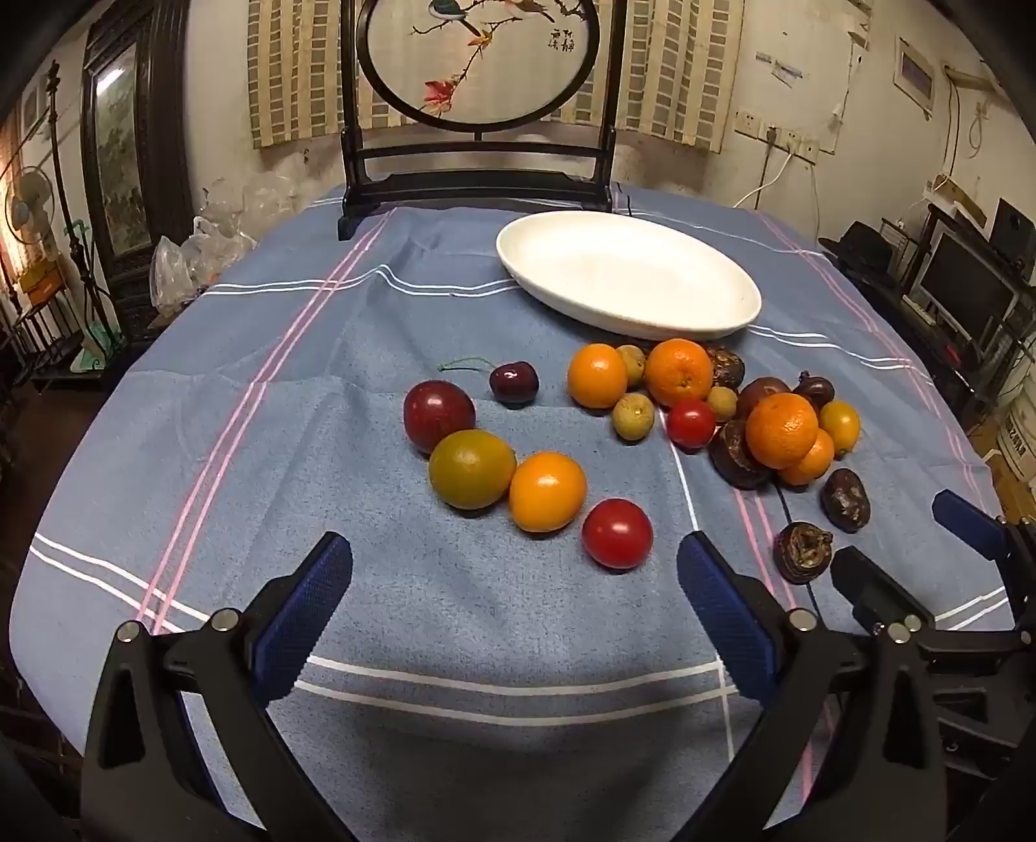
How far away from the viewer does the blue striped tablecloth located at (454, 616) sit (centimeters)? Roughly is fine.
15 cm.
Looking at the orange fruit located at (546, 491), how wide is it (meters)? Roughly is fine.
0.03 m.
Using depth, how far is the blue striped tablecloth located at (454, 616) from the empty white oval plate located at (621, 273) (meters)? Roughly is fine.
0.34 m.
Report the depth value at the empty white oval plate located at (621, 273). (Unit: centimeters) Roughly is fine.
37 cm.
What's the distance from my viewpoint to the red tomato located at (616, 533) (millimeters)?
160 mm.
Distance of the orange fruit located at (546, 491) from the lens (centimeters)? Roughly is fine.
17 cm.
